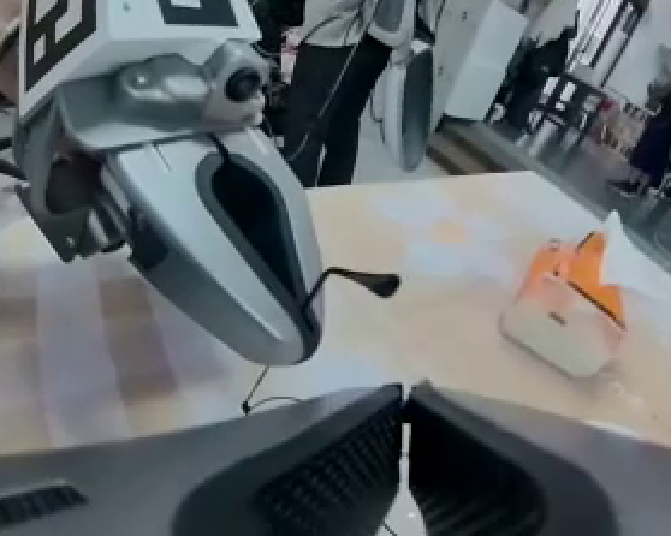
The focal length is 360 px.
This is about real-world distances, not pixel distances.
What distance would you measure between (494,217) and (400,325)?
10.24 inches

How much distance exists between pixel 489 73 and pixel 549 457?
10.502 feet

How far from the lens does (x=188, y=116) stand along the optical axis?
141 mm

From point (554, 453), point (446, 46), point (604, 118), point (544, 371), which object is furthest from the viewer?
point (604, 118)

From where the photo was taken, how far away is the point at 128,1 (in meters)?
0.095

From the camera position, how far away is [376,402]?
107 mm

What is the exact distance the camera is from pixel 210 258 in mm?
130

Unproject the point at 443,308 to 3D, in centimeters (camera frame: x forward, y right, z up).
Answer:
(30.0, 9.1, -3.7)

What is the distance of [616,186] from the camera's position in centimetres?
276.2

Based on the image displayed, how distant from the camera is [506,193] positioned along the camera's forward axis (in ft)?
1.702

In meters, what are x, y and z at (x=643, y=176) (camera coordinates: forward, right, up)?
(2.830, 3.193, 0.872)

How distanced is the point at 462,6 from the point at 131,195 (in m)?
2.759

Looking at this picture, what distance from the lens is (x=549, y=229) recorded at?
1.519 feet

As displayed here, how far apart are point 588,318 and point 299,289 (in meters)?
0.230

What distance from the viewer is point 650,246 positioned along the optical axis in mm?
2070

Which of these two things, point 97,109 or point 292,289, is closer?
point 97,109

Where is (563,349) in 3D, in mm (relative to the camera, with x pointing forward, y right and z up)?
(261, 184, -74)

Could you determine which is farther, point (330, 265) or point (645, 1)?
point (645, 1)

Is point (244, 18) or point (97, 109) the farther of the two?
point (244, 18)

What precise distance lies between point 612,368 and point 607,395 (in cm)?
4.0

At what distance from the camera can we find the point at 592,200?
2.342 metres

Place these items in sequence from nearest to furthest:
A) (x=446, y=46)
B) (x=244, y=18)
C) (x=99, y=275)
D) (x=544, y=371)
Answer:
1. (x=244, y=18)
2. (x=99, y=275)
3. (x=544, y=371)
4. (x=446, y=46)

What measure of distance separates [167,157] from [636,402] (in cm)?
39.3
